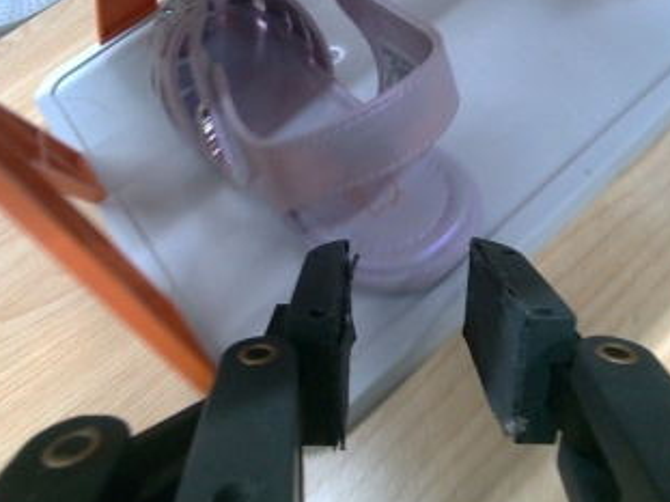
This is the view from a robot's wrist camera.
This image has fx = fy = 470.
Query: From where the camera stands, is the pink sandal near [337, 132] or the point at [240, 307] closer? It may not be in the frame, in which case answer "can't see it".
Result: The pink sandal near [337, 132]
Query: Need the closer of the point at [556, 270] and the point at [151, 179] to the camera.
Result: The point at [556, 270]
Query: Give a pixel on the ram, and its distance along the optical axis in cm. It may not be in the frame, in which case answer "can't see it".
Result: can't see it
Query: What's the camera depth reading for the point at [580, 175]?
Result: 14.6 cm
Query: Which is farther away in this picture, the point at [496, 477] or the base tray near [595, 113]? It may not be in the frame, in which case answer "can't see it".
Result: The base tray near [595, 113]
